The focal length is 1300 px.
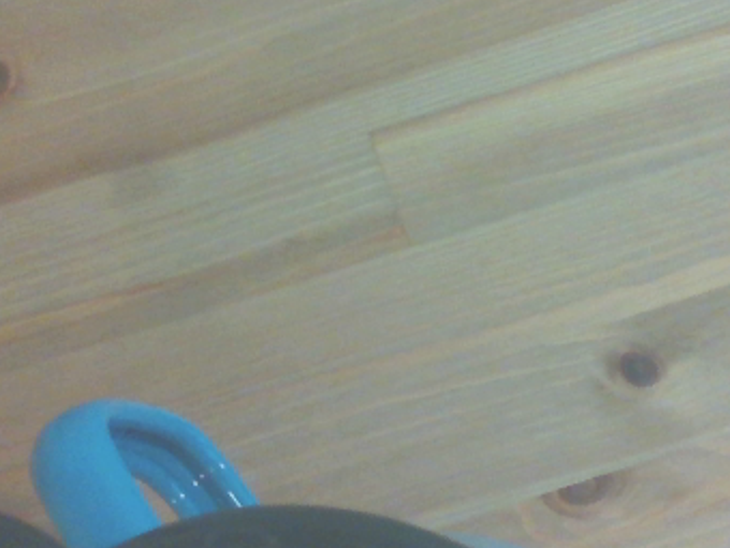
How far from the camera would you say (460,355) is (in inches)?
16.86

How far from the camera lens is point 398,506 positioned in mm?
412

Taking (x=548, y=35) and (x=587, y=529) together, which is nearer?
(x=587, y=529)

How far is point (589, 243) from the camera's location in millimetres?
440

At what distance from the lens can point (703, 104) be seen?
45.6 centimetres

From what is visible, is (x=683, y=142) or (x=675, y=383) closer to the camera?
(x=675, y=383)

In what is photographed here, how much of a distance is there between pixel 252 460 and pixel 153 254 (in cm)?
8.1

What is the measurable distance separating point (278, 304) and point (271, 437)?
46 millimetres

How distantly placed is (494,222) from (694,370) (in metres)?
0.083

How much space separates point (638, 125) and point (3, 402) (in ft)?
0.773

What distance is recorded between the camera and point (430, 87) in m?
0.464

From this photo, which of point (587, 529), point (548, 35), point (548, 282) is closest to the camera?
point (587, 529)

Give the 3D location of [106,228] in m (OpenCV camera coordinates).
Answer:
(-0.089, -0.016, 0.451)

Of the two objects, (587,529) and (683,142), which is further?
(683,142)

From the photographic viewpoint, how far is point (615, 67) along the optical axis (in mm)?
463

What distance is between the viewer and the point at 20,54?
477 millimetres

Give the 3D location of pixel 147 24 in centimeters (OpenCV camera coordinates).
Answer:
(-8.0, -9.1, 47.9)

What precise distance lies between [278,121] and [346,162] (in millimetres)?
29

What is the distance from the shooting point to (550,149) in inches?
17.83

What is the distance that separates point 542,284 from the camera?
435mm

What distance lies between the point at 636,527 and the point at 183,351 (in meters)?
0.158

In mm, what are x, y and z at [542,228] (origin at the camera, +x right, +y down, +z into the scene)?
(61, -15, 442)

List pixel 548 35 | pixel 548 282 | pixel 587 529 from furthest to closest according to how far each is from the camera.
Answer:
pixel 548 35 → pixel 548 282 → pixel 587 529
